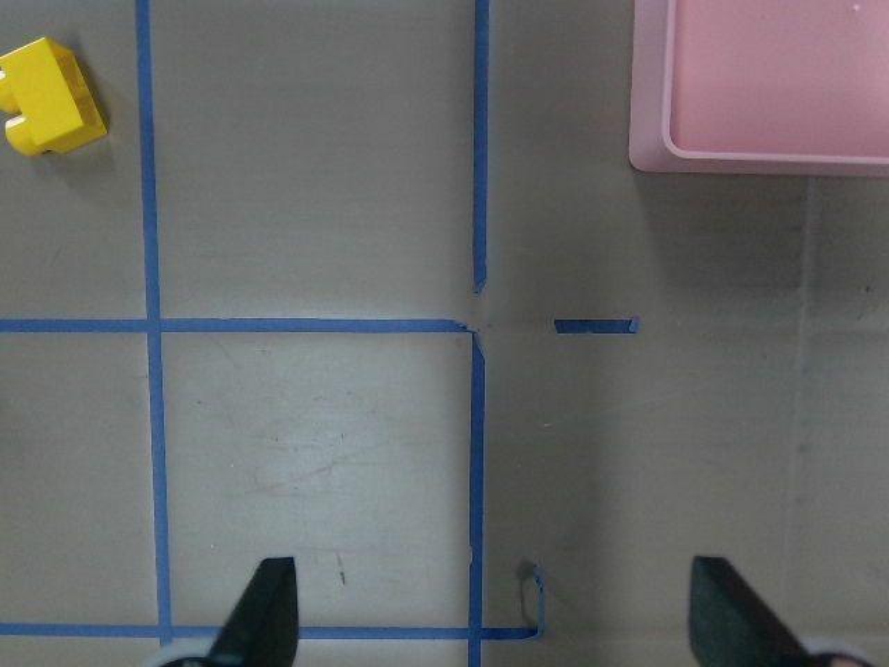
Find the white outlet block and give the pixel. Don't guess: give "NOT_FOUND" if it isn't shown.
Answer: NOT_FOUND
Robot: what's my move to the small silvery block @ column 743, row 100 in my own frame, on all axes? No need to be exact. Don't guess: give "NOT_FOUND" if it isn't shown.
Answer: NOT_FOUND
